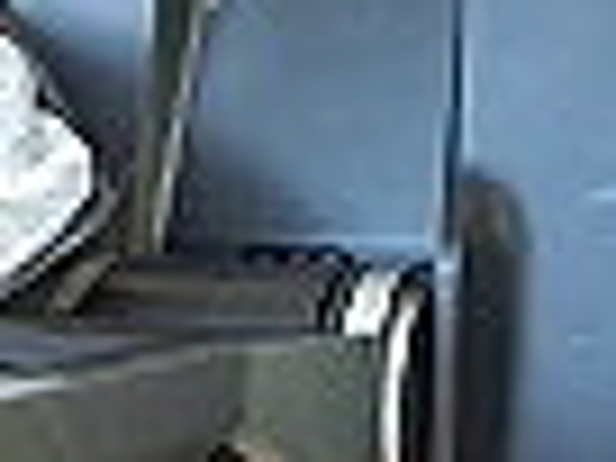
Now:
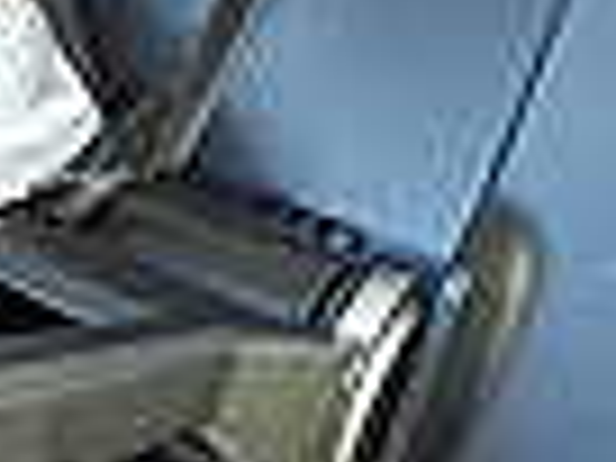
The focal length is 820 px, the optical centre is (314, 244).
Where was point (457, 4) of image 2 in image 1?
[368, 19]
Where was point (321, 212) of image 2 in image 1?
[304, 245]
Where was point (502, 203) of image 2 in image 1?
[468, 175]
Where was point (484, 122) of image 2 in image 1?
[426, 113]
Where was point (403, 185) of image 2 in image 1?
[372, 195]
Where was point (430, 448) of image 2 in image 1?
[477, 429]
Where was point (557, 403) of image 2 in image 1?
[585, 345]
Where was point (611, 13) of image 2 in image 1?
out of view
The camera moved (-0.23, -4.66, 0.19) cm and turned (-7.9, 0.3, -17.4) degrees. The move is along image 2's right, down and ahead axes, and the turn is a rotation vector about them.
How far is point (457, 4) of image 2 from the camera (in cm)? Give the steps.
In image 1: (368, 19)
Lens distortion: small
With the camera's turn undone = (368, 19) rotated by (7.9, -0.3, 17.4) degrees = (452, -79)
Shift in y = -79 - 4 = -83 px
Pixels from centre = -79 - 244 = -323 px
Depth = (focal length · move down - pixels from centre · move ahead) / shift = (820 · (-4.66) - (-323) · 0.19) / (-83) = (-3821.2 - (-61.37)) / (-83) = -3759.83 / (-83) = 45.3 cm
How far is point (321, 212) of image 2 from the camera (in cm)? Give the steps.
In image 1: (304, 245)
Lens distortion: small
With the camera's turn undone = (304, 245) rotated by (7.9, -0.3, 17.4) degrees = (317, 129)
Shift in y = 129 - 212 = -83 px
Pixels from centre = 129 - 244 = -115 px
Depth = (focal length · move down - pixels from centre · move ahead) / shift = (820 · (-4.66) - (-115) · 0.19) / (-83) = (-3821.2 - (-21.85)) / (-83) = -3799.35 / (-83) = 45.8 cm
